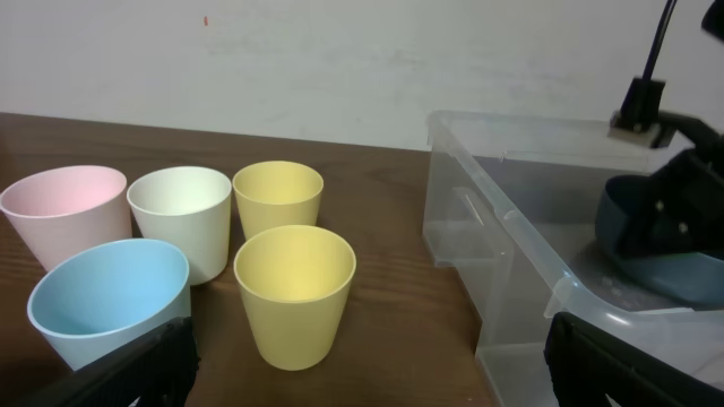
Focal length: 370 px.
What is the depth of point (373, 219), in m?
0.435
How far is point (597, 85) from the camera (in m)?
0.560
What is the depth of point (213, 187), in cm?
32.0
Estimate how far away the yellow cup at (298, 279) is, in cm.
26.3
